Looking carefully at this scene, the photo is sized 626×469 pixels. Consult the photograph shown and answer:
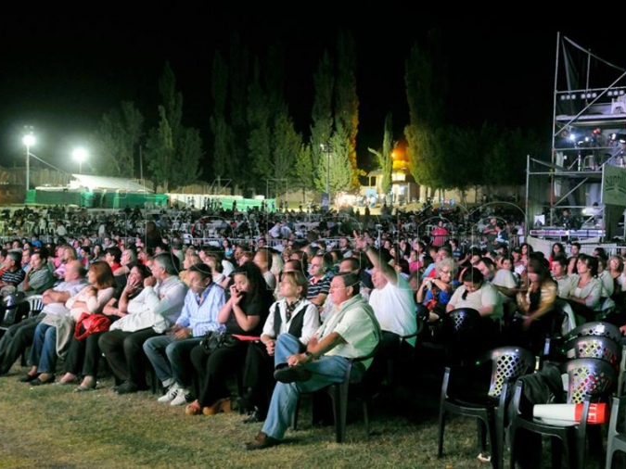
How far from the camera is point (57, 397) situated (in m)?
6.31

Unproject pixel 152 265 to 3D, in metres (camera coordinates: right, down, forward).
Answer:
(-1.55, 0.30, 6.89)

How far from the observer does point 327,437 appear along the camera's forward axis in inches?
198

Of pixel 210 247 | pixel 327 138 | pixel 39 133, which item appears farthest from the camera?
pixel 39 133

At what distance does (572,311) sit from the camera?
670cm

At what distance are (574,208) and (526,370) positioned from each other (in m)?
15.2

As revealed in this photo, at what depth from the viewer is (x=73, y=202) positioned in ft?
116

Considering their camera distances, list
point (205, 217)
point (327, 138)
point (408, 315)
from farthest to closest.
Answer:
point (327, 138) > point (205, 217) > point (408, 315)

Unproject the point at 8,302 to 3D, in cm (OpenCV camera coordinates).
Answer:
(-338, 76, 796)

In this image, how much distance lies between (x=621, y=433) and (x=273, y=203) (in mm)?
36714

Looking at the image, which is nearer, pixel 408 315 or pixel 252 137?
pixel 408 315

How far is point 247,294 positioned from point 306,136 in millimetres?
60399

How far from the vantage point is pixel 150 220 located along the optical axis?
21697mm

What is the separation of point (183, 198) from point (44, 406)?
35.9 meters

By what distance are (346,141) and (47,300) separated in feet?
138

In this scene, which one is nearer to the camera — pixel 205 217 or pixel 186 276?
pixel 186 276

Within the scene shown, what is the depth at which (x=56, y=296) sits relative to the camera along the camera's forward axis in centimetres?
728

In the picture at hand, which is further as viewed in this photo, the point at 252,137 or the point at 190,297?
the point at 252,137

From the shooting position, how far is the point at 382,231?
1825 cm

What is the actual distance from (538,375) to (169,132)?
151ft

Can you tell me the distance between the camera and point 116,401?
6101mm

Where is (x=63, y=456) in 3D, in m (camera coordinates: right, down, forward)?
(-1.66, 1.48, 4.76)

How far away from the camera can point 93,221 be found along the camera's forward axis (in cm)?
2368
